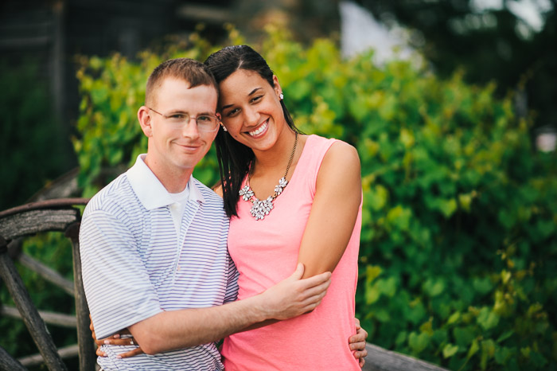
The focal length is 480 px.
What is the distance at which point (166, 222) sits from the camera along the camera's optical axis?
65.8 inches

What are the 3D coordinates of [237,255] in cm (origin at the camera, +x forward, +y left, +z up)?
(191, 16, -27)

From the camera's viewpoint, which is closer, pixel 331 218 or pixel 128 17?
pixel 331 218

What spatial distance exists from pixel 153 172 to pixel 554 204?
3306mm

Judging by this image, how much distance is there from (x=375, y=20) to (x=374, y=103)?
13573 millimetres

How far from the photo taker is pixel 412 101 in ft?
13.5

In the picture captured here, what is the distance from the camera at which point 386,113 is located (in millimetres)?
3479

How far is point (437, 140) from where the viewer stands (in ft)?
11.8

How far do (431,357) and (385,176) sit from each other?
4.05 feet

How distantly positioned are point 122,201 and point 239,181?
0.63 m

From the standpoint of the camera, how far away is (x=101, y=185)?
11.1 feet

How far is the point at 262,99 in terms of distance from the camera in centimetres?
192

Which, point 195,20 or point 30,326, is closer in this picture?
point 30,326

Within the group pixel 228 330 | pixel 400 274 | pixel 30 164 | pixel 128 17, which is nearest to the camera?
pixel 228 330

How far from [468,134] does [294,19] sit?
6.98 metres

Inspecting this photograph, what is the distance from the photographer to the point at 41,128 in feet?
21.2

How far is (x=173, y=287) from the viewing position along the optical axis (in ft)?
5.40

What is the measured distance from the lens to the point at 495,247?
3758 mm

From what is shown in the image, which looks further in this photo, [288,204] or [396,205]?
[396,205]

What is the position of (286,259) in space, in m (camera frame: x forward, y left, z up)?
(1.82, -0.03, -0.28)

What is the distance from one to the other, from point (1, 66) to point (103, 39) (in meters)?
2.42

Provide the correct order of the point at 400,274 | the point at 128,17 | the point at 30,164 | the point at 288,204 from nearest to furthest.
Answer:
1. the point at 288,204
2. the point at 400,274
3. the point at 30,164
4. the point at 128,17

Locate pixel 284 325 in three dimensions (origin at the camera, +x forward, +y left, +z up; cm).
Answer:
(182, -2, -53)
